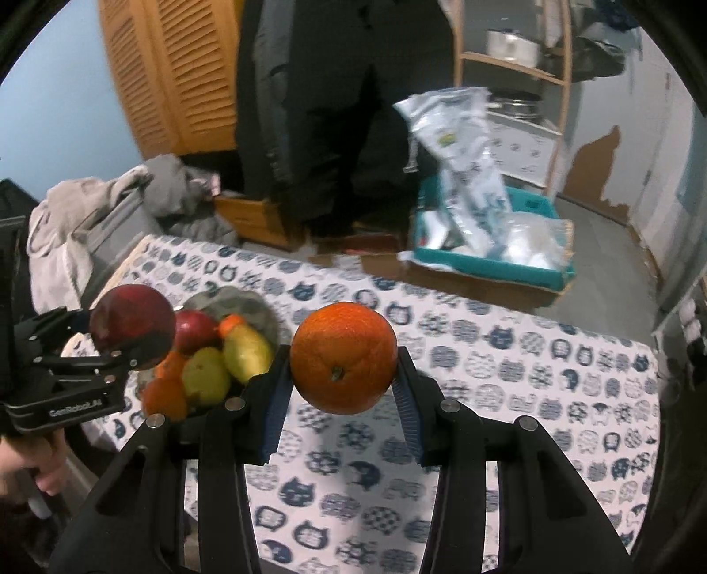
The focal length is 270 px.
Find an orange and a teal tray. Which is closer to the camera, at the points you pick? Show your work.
Orange: pixel (344, 347), depth ≈ 9.4 cm
Teal tray: pixel (529, 202), depth ≈ 55.9 cm
Compare the depths: 9.4 < 55.9
Closer to the camera: orange
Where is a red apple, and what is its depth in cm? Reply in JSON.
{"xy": [133, 321], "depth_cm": 14.4}
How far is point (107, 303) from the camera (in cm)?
13.9
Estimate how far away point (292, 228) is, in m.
0.946
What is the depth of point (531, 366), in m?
0.297
